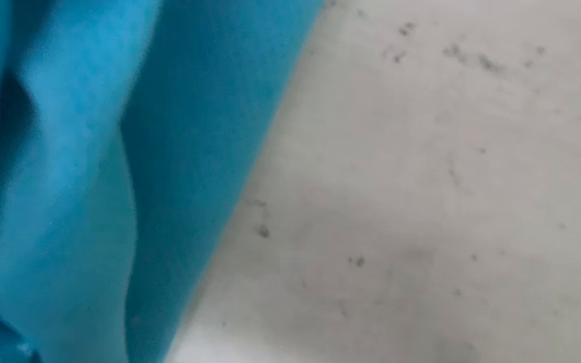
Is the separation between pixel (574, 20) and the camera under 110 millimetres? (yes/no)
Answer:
yes
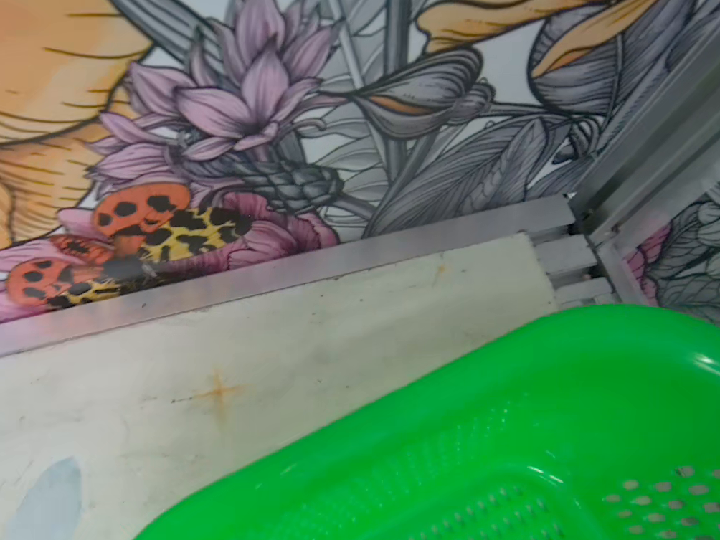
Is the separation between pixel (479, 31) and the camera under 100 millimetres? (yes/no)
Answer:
no
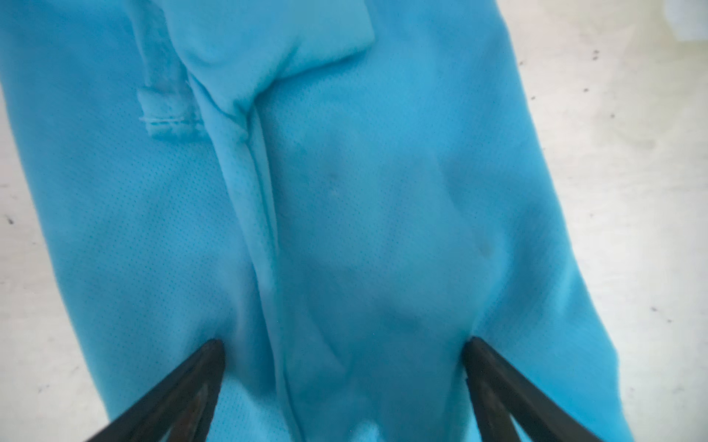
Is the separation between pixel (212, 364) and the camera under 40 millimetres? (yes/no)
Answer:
no
